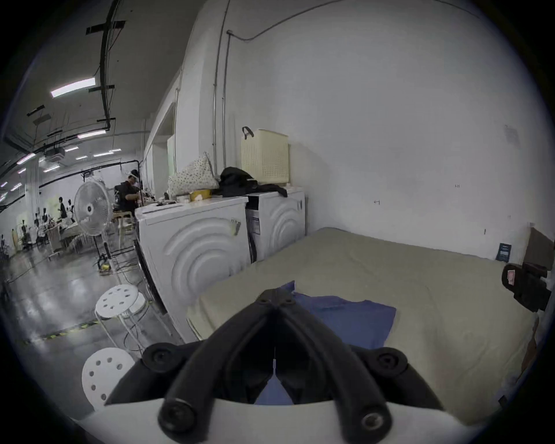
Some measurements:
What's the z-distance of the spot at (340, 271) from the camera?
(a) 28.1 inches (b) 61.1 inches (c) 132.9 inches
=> a
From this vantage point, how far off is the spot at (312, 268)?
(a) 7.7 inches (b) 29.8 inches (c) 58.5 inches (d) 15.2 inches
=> b
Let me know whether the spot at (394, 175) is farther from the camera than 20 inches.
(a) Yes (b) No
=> a
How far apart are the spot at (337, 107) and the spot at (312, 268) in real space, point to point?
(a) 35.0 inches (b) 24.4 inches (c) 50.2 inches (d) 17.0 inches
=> c
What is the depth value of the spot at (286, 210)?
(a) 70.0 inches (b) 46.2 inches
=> b
